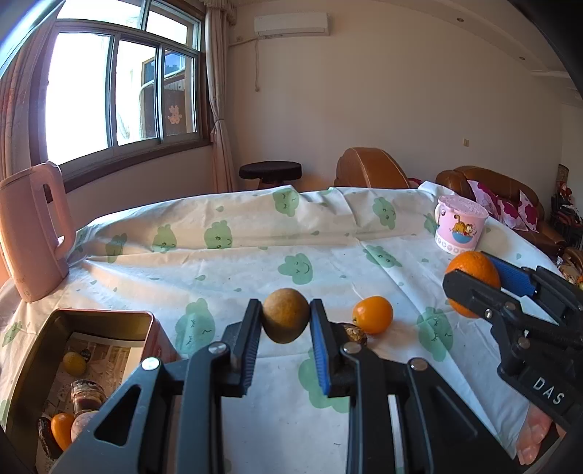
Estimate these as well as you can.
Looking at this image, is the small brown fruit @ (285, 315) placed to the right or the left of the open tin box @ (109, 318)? Right.
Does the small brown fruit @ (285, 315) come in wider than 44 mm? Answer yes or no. No.
